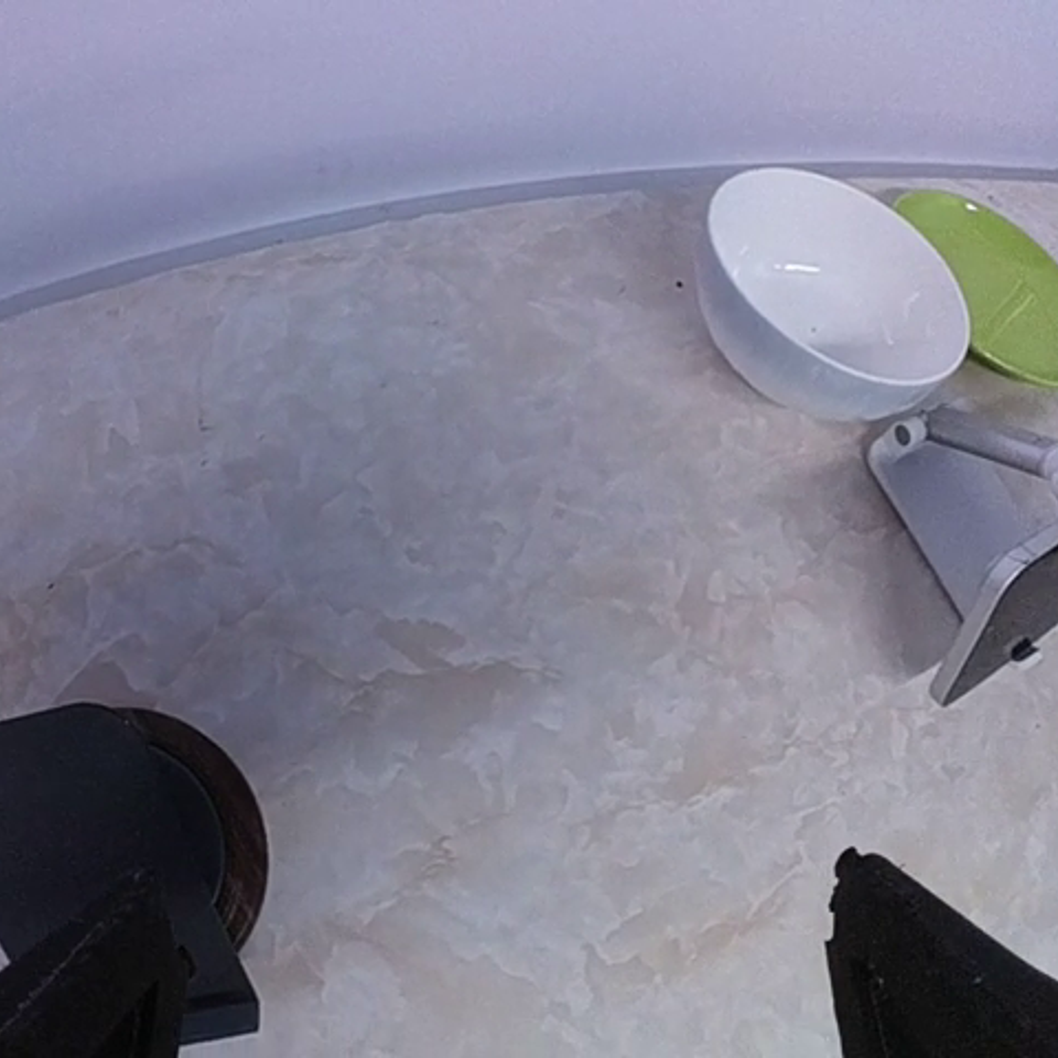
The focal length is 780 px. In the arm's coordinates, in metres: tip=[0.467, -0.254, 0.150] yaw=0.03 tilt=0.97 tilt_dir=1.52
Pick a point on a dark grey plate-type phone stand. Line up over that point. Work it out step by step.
Dark grey plate-type phone stand: at (1017, 571)
Where the gripper would land: (455, 922)
Gap right in the picture ~ 0.162 m
Gap up in the picture ~ 0.079 m
Picture right, in the arm's axes = (cos(yaw), sin(yaw)) = (cos(0.03), sin(0.03)) = (1.000, 0.030)
Picture up, in the arm's axes = (-sin(yaw), cos(yaw)) = (-0.030, 1.000)
Move = gap right * picture right + gap up * picture up = 0.162 * (1.000, 0.030) + 0.079 * (-0.030, 1.000) = (0.160, 0.084) m
Target = tip + move = (0.467, -0.254) + (0.160, 0.084) = (0.627, -0.170) m
Length of the move = sqrt(0.160**2 + 0.084**2) = 0.181 m
Lined up to begin with (within 0.02 m)? 0.181 >= 0.02, so no
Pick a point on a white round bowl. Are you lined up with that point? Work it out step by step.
White round bowl: at (832, 303)
Where the gripper would land: (455, 922)
Gap right in the picture ~ 0.164 m
Gap up in the picture ~ 0.236 m
Picture right, in the arm's axes = (cos(yaw), sin(yaw)) = (cos(0.03), sin(0.03)) = (1.000, 0.030)
Picture up, in the arm's axes = (-sin(yaw), cos(yaw)) = (-0.030, 1.000)
Move = gap right * picture right + gap up * picture up = 0.164 * (1.000, 0.030) + 0.236 * (-0.030, 1.000) = (0.157, 0.241) m
Target = tip + move = (0.467, -0.254) + (0.157, 0.241) = (0.624, -0.013) m
Length of the move = sqrt(0.157**2 + 0.241**2) = 0.288 m
Lined up (within 0.02 m)? 0.288 >= 0.02, so no
